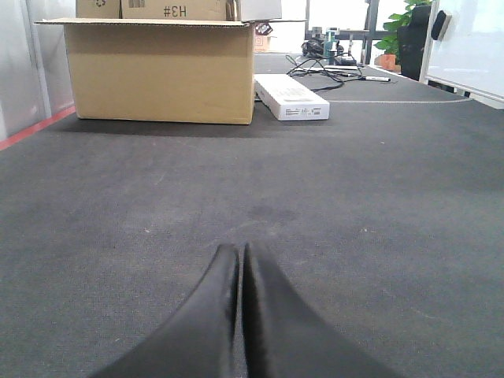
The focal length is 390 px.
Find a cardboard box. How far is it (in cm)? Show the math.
Pixel: (142, 70)
Opposite edges: (69, 68), (252, 73)
Size in the image = √((252 − 69)² + (73 − 68)²) = 183 px
Real size ≈ 45.1 cm
Depth = focal length × real size ÷ size in the image = 390 × 45.1 ÷ 183 = 96.1 cm
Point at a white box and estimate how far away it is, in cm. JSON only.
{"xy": [289, 100], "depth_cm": 108.6}
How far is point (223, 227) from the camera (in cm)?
51.0
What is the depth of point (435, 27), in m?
1.603
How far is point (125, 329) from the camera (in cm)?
34.2
